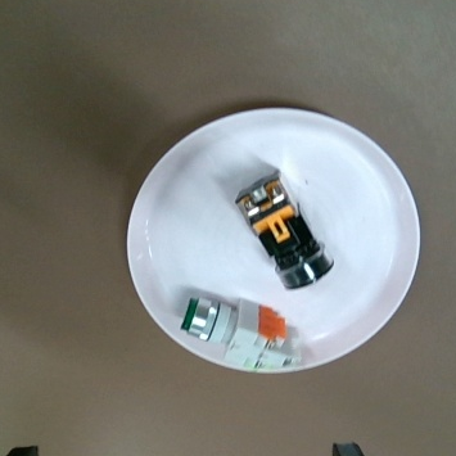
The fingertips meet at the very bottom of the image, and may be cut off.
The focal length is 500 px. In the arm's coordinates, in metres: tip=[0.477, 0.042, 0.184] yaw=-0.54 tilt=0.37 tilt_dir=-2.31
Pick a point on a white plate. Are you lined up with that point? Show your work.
White plate: at (192, 244)
Where the gripper would land: (220, 235)
Error right in the image: about -0.019 m
Error up in the image: about -0.007 m
Image right, in the arm's axes = (cos(yaw), sin(yaw)) = (cos(-0.54), sin(-0.54)) = (0.858, -0.514)
Image up, in the arm's axes = (-sin(yaw), cos(yaw)) = (0.514, 0.858)
Move = error right * image right + error up * image up = -0.019 * (0.858, -0.514) + (-0.007) * (0.514, 0.858) = (-0.020, 0.004) m
Target = tip + move = (0.477, 0.042) + (-0.020, 0.004) = (0.457, 0.046) m
Length of the move = sqrt((-0.020)^2 + 0.004^2) = 0.02040 m
Lined up (within 0.02 m)? 0.02040 >= 0.02, so no
